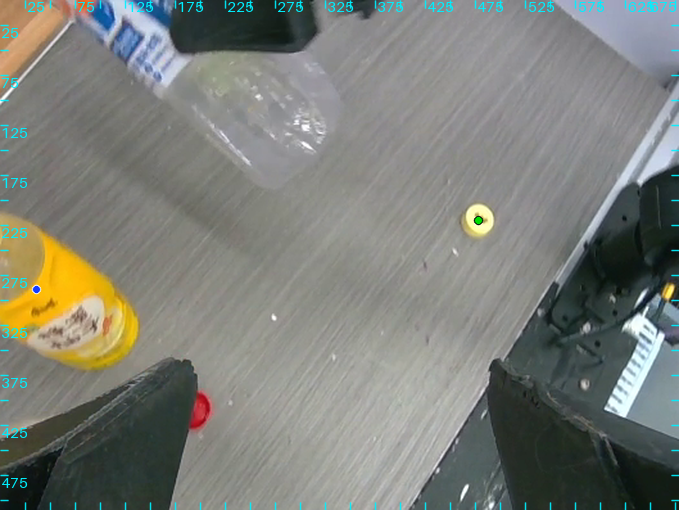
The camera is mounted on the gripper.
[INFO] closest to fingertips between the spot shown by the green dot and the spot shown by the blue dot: The spot shown by the blue dot.
